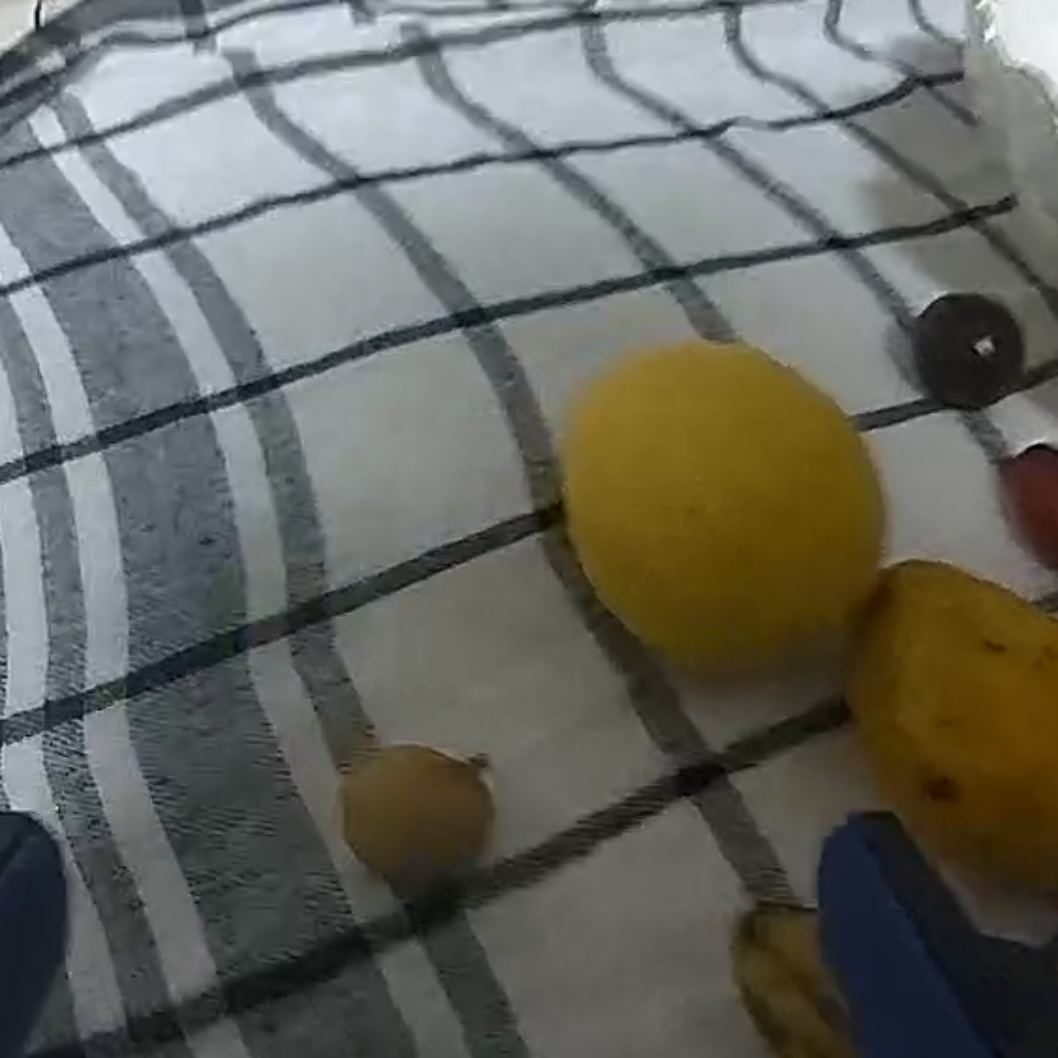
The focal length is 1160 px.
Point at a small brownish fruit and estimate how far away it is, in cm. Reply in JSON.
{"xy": [421, 814], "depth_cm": 17.2}
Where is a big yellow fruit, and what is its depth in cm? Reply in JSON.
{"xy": [722, 504], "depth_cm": 17.8}
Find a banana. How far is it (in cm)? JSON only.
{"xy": [788, 1002], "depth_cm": 15.0}
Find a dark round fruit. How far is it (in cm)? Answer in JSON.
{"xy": [970, 348], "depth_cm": 24.9}
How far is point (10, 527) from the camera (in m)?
0.225
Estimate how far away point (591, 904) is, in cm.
18.0
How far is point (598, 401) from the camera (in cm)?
19.8
